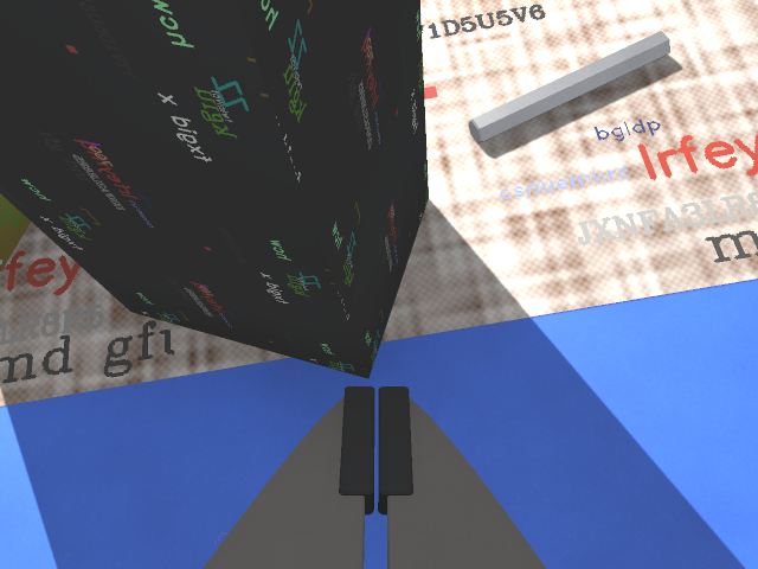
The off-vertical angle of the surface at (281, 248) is 0°.
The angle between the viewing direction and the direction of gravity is 26°.
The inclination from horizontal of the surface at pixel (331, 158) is 90°.
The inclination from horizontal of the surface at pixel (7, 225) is 72°.
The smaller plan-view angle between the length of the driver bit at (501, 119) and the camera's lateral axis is 26°.
